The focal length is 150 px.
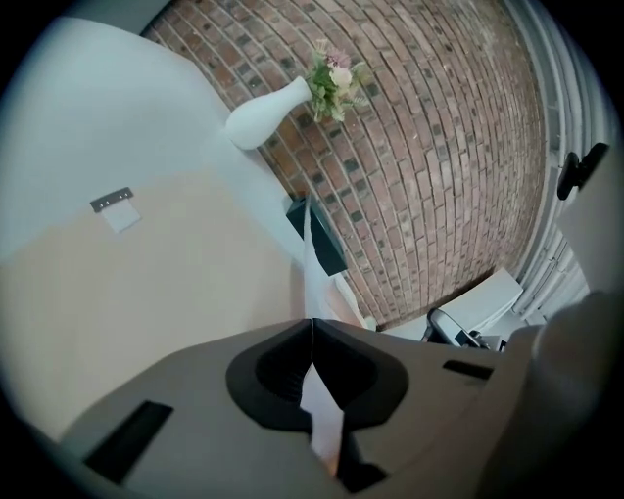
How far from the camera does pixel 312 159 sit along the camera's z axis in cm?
44.2

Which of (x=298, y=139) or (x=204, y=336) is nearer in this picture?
(x=204, y=336)

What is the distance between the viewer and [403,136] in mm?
381

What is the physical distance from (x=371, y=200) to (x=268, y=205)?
38.6 centimetres

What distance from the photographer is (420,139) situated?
378 millimetres

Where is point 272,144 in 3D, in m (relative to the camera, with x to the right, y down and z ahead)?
(-0.126, -0.338, 0.409)

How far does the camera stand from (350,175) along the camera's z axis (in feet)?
1.544

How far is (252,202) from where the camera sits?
0.273 meters

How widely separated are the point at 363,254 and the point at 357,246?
0.065 meters

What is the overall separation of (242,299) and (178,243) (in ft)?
0.318

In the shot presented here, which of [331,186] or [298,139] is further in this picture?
[331,186]

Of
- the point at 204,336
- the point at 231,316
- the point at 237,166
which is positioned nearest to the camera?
the point at 204,336

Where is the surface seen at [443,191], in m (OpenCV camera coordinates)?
(0.554, -0.244, 0.482)

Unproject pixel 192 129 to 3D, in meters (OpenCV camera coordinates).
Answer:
(-0.212, -0.212, 0.174)

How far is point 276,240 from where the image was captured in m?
0.298

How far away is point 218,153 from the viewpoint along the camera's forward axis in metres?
0.228

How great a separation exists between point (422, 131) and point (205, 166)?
0.646 m

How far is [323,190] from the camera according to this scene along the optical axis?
50.2cm

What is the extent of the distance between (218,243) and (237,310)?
0.087 metres

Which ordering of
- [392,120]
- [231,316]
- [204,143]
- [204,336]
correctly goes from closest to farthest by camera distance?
[204,336]
[231,316]
[204,143]
[392,120]

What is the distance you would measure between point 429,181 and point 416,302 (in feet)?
2.886

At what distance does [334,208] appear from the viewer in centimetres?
54.1

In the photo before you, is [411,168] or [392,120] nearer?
[392,120]
